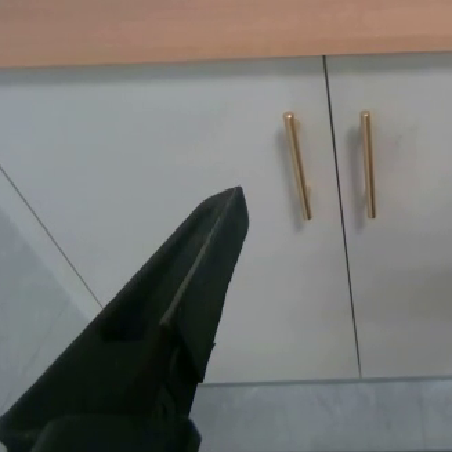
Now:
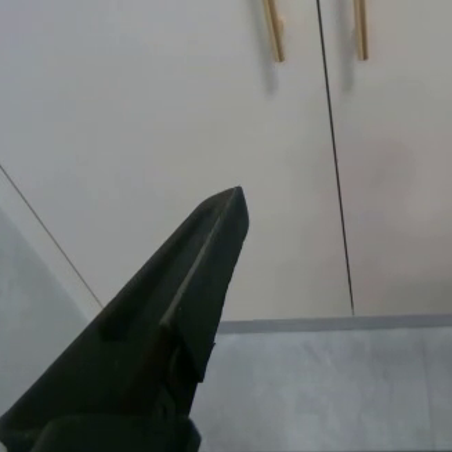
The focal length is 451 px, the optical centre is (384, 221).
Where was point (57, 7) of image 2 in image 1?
[139, 183]
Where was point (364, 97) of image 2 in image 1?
[372, 233]
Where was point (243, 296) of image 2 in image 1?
[268, 363]
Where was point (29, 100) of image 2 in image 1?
[110, 238]
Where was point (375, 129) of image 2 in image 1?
[380, 252]
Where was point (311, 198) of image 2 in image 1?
[328, 297]
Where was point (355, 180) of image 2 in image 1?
[364, 285]
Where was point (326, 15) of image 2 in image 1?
[344, 184]
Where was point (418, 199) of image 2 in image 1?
[414, 297]
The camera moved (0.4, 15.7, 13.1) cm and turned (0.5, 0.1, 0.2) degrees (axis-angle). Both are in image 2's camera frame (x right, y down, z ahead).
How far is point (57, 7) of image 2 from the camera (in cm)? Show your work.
In image 1: (139, 183)
Lens distortion: too large to triangulate
Depth ≈ 40.8 cm
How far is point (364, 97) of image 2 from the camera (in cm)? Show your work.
In image 1: (372, 233)
Lens distortion: small
With the camera's turn undone = (372, 233) rotated by (-0.5, -0.1, -0.2) degrees = (371, 237)
Disparity in y = 237 − 97 = 140 px
Pixels from centre = 237 − 221 = 16 px
Depth = (focal length × move down − pixels from centre × move ahead) ÷ disparity = (451 × 15.7 − 16 × 13.1) ÷ 140 = (7080.7 − 209.6) ÷ 140 = 6871.1 ÷ 140 = 49.1 cm
